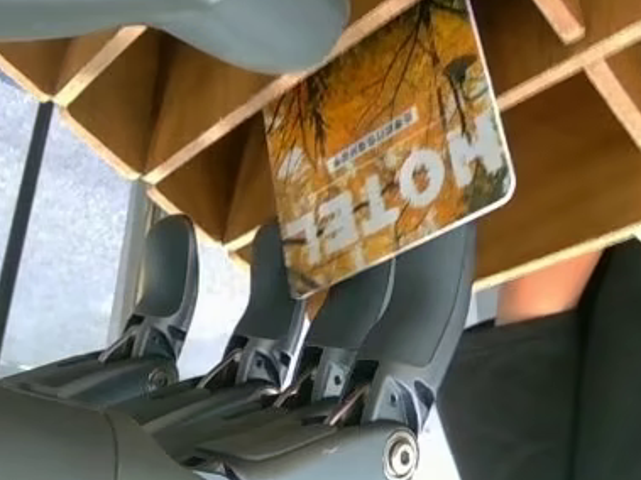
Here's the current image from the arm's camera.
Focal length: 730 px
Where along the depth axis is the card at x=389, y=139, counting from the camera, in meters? 0.154 m
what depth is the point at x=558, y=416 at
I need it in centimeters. 54.1 cm
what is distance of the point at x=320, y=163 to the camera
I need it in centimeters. 16.6 cm
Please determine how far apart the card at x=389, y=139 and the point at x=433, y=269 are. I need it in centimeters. 2.9 cm
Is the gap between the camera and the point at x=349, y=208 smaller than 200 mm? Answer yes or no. yes
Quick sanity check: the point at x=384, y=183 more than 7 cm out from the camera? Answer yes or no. yes
